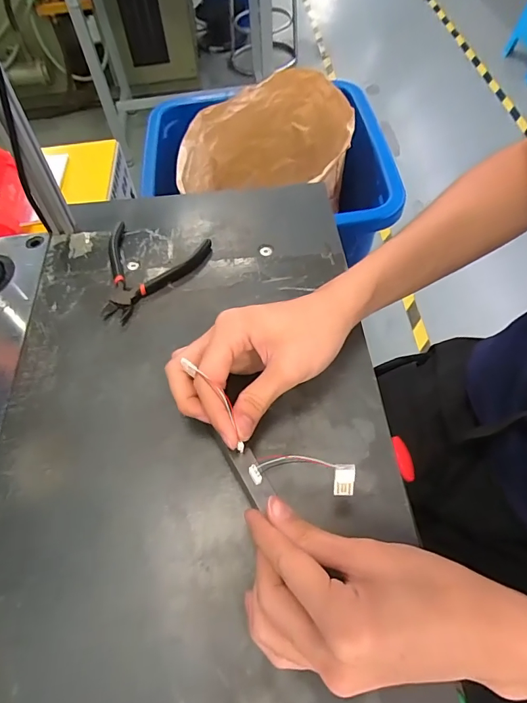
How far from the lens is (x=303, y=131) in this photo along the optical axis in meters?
0.97

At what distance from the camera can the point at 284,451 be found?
30.5 cm

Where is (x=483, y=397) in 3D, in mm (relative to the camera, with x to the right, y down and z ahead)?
(222, 48, 435)

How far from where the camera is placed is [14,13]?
191.8 cm

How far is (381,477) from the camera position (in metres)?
0.29

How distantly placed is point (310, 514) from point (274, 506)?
1.77 inches

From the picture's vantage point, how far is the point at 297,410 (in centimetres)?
32.4

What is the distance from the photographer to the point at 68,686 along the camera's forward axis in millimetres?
227

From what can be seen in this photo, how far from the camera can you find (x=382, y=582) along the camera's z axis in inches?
8.16

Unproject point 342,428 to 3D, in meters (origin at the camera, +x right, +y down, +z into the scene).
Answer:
(0.059, 0.058, 0.314)

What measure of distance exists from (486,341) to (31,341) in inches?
19.50

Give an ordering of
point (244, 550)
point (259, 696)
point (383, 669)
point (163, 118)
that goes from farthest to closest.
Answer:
point (163, 118)
point (244, 550)
point (259, 696)
point (383, 669)

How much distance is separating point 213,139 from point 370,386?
0.74 m

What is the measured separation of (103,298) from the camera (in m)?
0.39

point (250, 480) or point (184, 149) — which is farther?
point (184, 149)

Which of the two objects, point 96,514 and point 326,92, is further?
point 326,92

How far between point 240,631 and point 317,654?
0.06 metres

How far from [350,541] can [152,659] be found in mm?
136

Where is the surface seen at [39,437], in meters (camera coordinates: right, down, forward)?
(-0.174, 0.067, 0.312)

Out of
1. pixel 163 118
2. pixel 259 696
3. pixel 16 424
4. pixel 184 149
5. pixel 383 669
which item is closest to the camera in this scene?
pixel 383 669

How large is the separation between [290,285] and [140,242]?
16.3cm

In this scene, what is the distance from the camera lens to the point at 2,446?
308 millimetres

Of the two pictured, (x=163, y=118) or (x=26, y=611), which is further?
(x=163, y=118)
